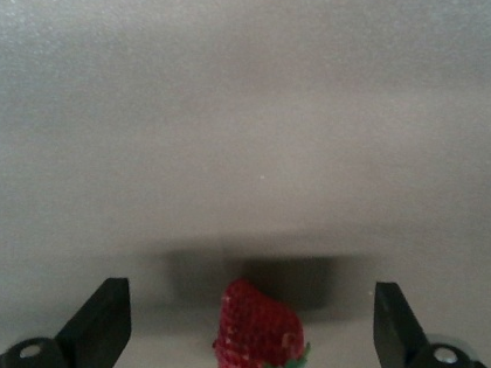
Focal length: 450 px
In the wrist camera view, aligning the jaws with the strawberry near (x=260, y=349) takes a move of 0.004 meters to the right and 0.004 meters down.
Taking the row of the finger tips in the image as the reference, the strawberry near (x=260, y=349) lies below it.
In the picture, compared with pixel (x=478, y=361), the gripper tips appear higher.
